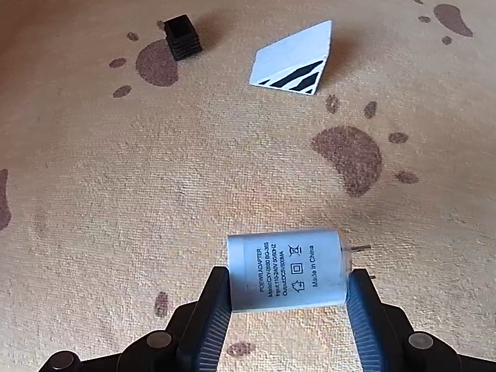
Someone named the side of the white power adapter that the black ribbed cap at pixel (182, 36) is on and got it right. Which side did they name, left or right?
Left.
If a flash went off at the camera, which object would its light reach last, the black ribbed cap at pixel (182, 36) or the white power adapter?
The black ribbed cap.
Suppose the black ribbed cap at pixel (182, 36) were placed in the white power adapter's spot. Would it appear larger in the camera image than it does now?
Yes.
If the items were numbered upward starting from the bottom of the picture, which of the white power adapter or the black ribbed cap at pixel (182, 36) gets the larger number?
The black ribbed cap.
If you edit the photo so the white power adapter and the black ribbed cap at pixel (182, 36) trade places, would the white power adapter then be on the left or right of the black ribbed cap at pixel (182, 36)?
Left.
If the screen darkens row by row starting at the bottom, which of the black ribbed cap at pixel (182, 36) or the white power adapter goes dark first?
The white power adapter.
